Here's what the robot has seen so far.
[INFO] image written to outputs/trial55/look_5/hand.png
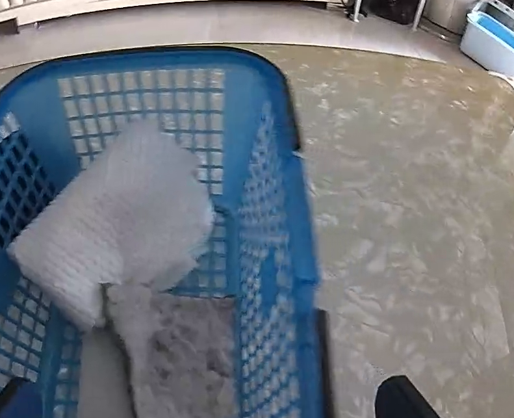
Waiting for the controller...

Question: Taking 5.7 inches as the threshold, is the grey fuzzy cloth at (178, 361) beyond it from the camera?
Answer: Yes

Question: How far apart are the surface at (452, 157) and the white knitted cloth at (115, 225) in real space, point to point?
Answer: About 14.6 inches

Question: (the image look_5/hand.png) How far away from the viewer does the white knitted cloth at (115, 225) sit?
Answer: About 9.5 inches

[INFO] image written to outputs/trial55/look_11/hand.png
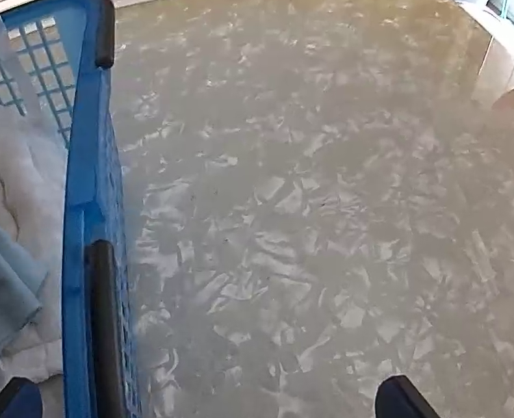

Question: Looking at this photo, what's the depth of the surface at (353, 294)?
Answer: About 9.5 inches

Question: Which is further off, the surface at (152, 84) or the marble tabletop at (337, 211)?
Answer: The surface at (152, 84)

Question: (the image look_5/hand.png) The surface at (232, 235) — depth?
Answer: About 12.4 inches

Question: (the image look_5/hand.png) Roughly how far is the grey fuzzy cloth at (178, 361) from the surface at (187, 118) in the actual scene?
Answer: About 6.6 inches

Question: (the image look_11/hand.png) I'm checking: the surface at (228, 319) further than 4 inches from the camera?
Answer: Yes

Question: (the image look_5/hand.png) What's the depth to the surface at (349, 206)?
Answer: About 14.1 inches

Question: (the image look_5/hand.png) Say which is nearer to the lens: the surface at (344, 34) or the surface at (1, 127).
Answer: The surface at (1, 127)

